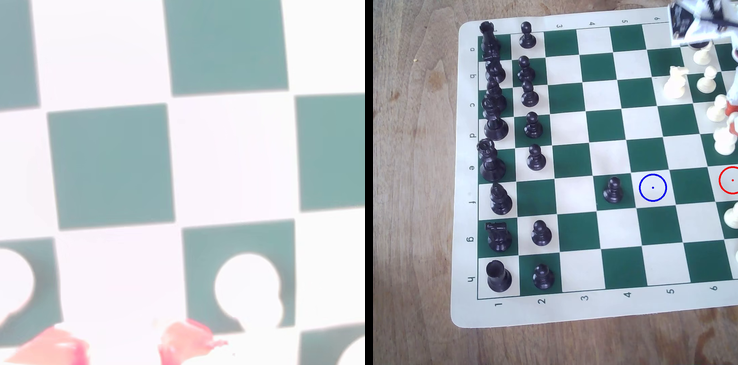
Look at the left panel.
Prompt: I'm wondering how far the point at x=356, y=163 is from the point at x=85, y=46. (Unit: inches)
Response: 3.6 inches.

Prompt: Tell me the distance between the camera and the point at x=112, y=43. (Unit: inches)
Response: 8.0 inches.

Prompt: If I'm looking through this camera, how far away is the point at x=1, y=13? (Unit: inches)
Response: 7.8 inches.

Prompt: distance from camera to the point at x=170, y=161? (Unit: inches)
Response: 8.3 inches.

